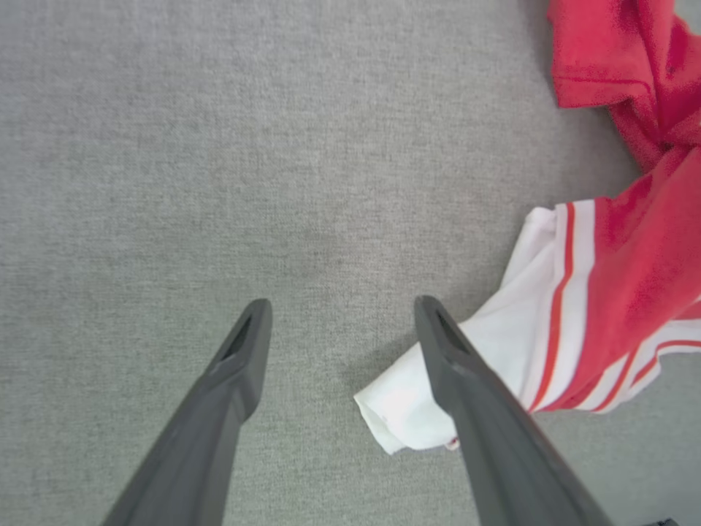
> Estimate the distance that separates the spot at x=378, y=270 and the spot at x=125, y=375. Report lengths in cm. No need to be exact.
Estimated: 12 cm.
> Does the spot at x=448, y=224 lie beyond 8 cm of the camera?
yes
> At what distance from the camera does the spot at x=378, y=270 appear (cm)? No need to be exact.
17 cm.
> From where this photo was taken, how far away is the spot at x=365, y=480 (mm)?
Roughly 173 mm.
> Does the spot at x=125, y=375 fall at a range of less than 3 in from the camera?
no
